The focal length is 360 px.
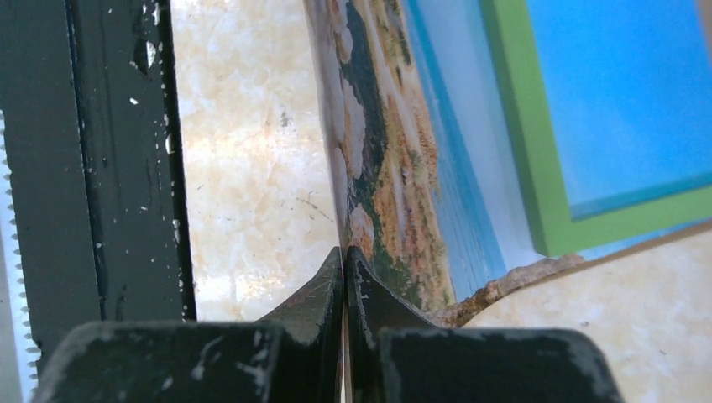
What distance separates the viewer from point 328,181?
27.1cm

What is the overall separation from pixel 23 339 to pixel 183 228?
14.6 centimetres

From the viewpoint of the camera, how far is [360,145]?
268 millimetres

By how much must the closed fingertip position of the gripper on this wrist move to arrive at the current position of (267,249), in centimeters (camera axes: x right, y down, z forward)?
(-6.3, 1.4, 12.6)

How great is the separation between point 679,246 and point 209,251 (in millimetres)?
363

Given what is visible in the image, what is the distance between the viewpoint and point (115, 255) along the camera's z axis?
270 millimetres

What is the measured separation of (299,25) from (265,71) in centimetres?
4.1

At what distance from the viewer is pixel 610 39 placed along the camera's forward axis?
0.858 feet

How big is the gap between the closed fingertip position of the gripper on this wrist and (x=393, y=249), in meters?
0.13

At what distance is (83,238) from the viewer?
0.866ft

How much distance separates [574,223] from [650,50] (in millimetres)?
141

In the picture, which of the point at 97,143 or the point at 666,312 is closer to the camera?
the point at 97,143

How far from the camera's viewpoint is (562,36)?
0.855 ft

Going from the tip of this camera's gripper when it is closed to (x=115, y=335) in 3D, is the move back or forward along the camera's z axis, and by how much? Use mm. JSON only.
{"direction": "back", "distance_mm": 116}

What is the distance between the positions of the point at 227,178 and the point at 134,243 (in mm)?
85

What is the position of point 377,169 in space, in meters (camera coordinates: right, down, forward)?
(0.016, -0.026, 0.270)

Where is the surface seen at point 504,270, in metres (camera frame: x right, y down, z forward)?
(0.113, 0.051, 0.278)

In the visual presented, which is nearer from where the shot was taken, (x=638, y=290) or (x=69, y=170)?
(x=69, y=170)

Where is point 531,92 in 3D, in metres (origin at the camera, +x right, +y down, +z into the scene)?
(0.122, -0.077, 0.250)

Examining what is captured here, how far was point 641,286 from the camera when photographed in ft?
0.93

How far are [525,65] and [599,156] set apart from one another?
0.295 feet

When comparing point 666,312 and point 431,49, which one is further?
point 666,312

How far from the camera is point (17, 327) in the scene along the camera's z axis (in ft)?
0.88

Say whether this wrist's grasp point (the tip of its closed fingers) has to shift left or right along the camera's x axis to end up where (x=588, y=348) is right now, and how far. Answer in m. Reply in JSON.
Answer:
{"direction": "right", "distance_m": 0.025}

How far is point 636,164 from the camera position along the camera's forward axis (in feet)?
0.88
